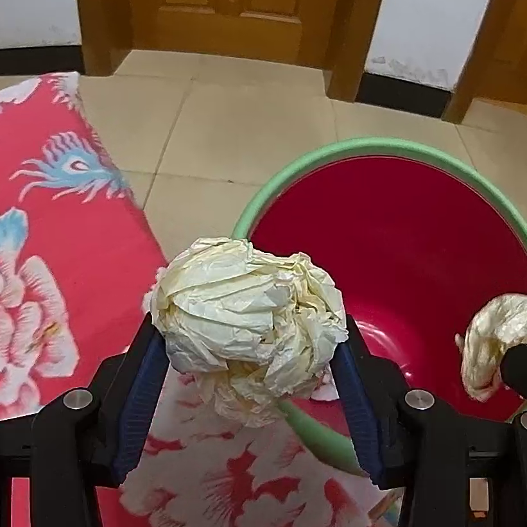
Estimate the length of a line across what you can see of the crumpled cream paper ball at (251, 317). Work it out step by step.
Physical size ≈ 4.8 cm
Edges: (188, 374), (313, 263)
Size in pixels = √((313 - 188)² + (374 - 263)²) = 167 px
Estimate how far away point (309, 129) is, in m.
1.21
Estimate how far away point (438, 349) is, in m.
0.40
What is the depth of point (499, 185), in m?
1.15
